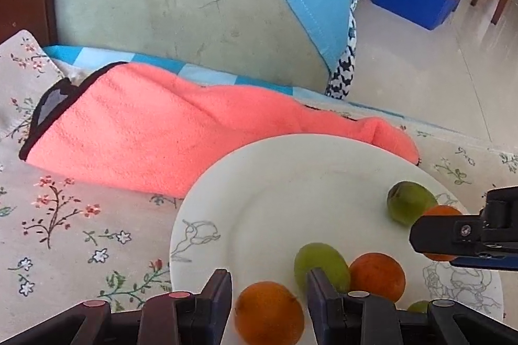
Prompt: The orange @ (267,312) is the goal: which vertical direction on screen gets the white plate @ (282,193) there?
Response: down

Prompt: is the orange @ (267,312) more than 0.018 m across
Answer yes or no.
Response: Yes

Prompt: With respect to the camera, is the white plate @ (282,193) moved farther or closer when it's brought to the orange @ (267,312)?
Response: closer

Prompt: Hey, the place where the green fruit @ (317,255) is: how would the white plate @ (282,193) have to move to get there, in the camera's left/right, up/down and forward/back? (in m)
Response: 0.017 right / 0.030 down / 0.055 back

